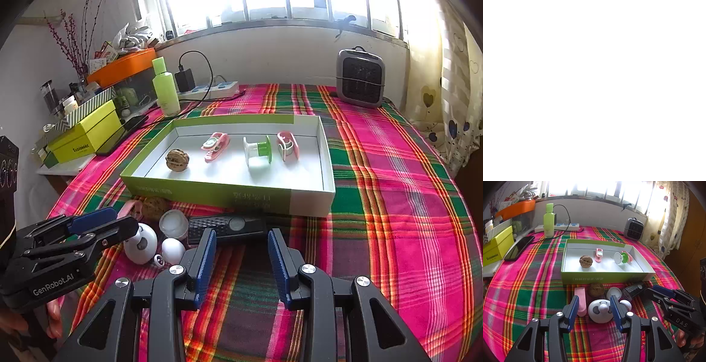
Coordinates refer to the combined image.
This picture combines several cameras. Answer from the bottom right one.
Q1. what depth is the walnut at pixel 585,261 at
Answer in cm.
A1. 19.5cm

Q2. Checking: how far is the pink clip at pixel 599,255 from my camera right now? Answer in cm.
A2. 22.3cm

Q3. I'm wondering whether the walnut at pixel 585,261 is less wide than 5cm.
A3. yes

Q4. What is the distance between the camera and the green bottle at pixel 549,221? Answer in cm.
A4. 26.1cm

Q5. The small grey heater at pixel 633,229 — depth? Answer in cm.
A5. 41.2cm

